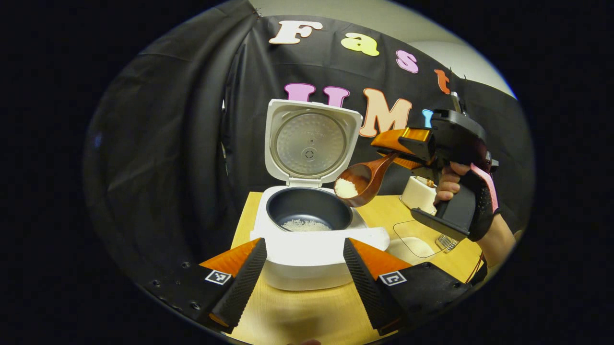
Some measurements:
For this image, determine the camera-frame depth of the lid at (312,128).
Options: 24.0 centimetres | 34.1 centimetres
34.1 centimetres
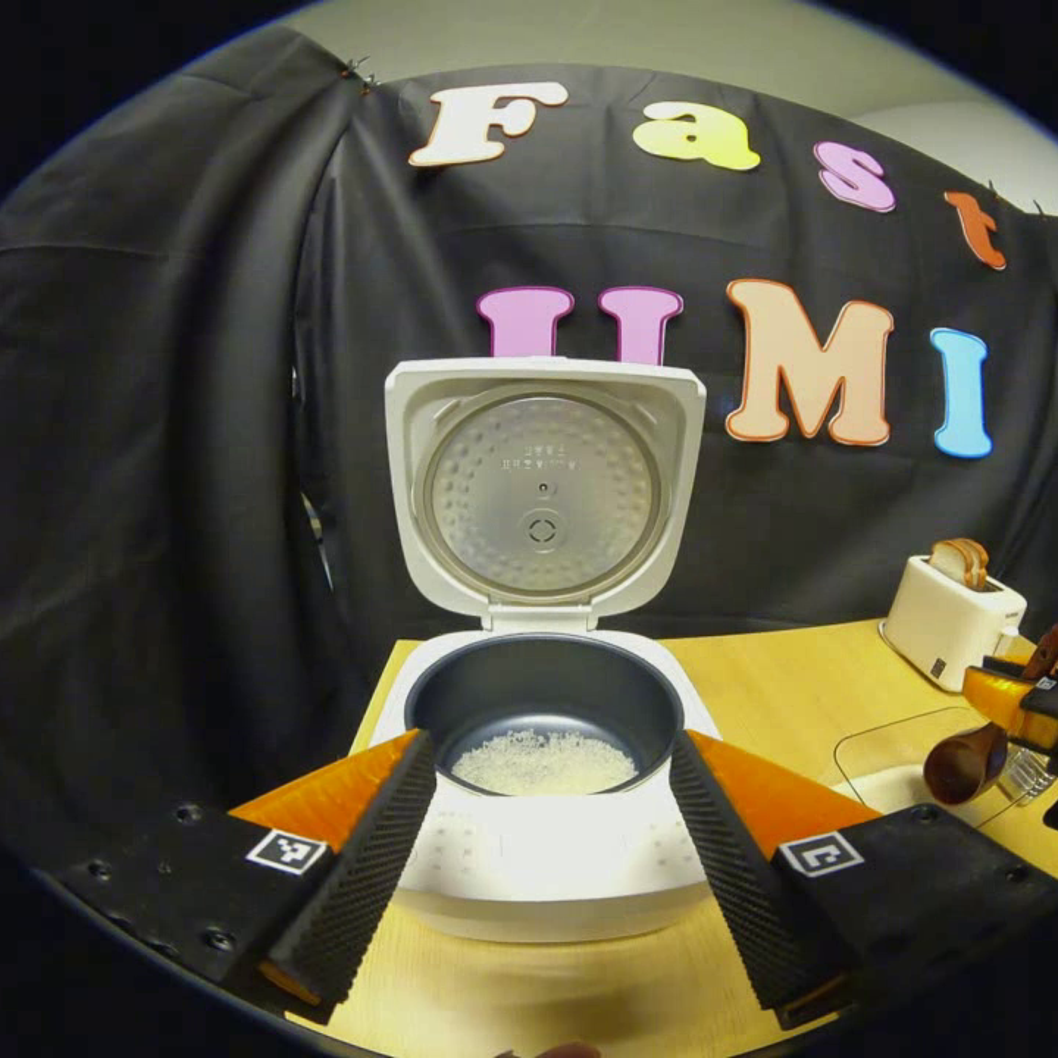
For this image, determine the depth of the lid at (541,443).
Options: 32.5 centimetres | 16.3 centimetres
32.5 centimetres
